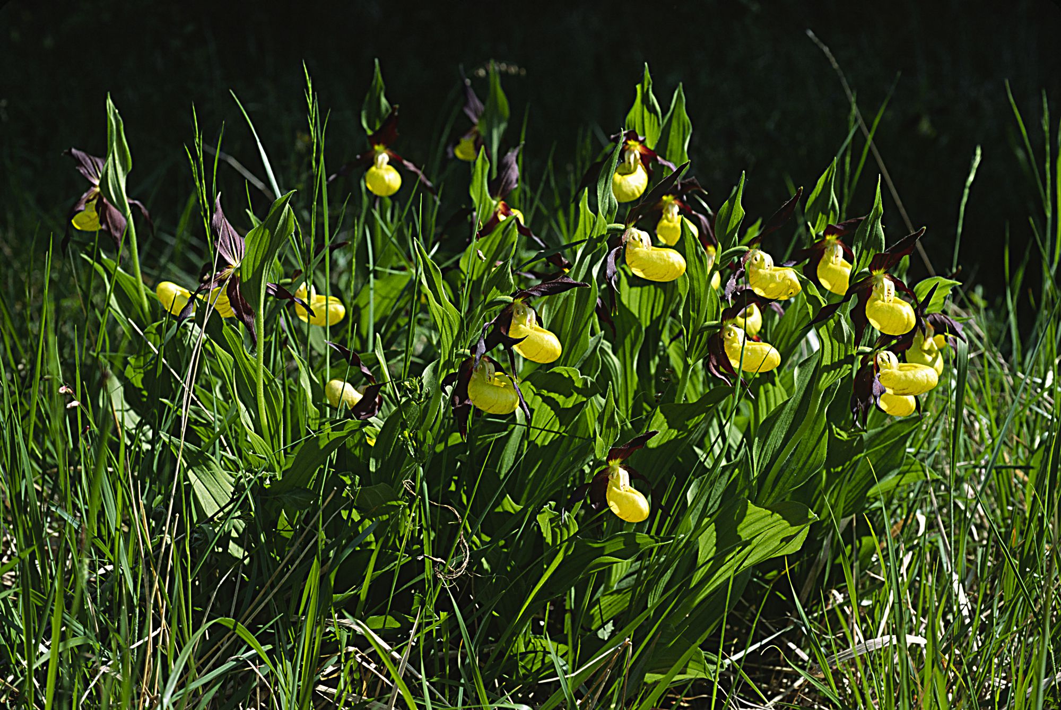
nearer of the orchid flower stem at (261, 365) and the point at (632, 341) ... The orchid flower stem at (261, 365).
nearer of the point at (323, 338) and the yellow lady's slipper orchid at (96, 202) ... The yellow lady's slipper orchid at (96, 202).
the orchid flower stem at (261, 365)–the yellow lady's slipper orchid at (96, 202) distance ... 170 millimetres.
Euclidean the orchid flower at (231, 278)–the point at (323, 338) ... 225 millimetres.
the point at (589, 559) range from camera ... 728 millimetres.
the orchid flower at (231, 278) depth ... 698 millimetres.
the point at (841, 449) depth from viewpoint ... 788 millimetres.
